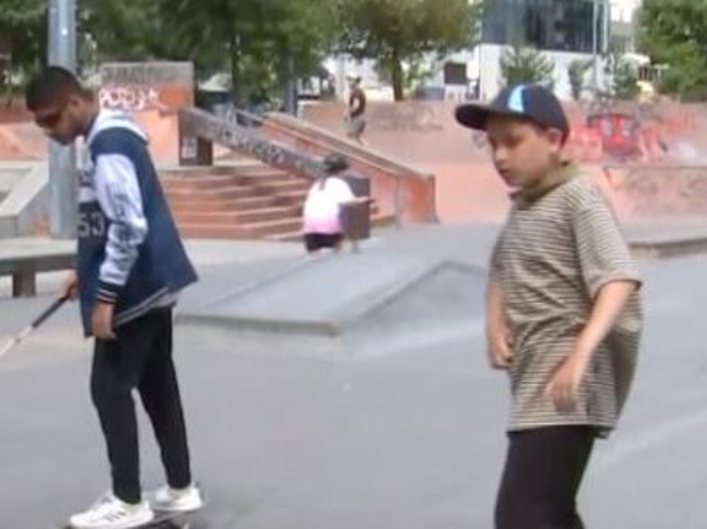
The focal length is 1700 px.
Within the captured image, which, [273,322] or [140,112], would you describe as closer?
[273,322]

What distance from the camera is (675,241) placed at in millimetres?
19525

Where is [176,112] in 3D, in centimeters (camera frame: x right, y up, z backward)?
(-279, 240, -2673)

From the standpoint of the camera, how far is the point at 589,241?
4.25 m

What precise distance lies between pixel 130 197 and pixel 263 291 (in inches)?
258

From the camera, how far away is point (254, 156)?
25.6 meters

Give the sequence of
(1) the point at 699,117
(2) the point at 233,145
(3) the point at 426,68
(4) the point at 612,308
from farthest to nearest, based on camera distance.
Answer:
(3) the point at 426,68, (1) the point at 699,117, (2) the point at 233,145, (4) the point at 612,308

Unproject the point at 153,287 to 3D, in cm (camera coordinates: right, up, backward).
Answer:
(-70, -8, -591)

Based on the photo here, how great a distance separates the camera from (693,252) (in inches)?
781

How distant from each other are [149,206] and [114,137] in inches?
10.6

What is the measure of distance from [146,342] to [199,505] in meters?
0.80

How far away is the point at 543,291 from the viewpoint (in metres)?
4.33

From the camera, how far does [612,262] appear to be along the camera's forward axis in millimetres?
4225

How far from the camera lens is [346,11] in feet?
169

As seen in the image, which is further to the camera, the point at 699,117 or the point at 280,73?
the point at 280,73

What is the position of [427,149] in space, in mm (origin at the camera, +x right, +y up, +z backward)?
(1408, 2184, -32470)

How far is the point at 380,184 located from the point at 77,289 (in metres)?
22.0

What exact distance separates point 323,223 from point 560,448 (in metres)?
13.2

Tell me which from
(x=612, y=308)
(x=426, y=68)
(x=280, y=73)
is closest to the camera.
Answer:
(x=612, y=308)

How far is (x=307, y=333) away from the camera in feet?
36.7

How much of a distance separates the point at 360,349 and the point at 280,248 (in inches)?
410

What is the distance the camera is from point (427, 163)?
3215 centimetres

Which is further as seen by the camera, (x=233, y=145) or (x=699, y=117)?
(x=699, y=117)
